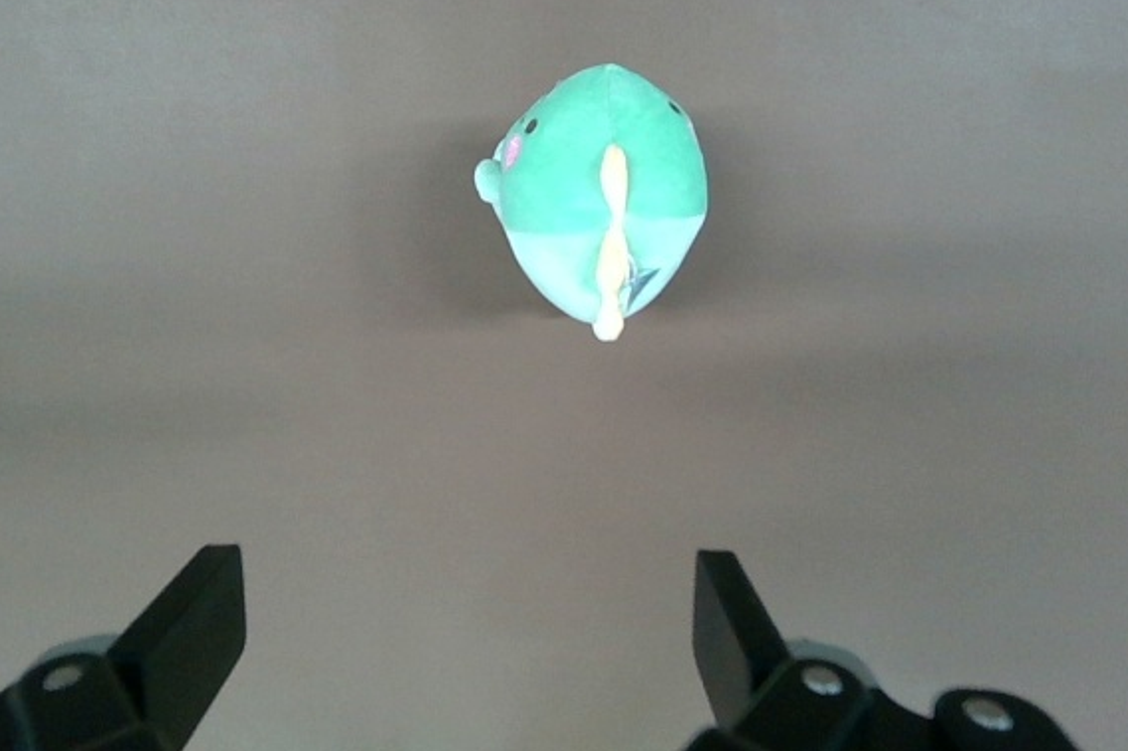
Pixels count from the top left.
**Question:** At what distance from the camera does the green plush dinosaur appear?
A: 347mm B: 174mm
**Answer:** A

**Question:** I'm wondering whether the green plush dinosaur is less wide than 250mm.
A: No B: Yes
**Answer:** B

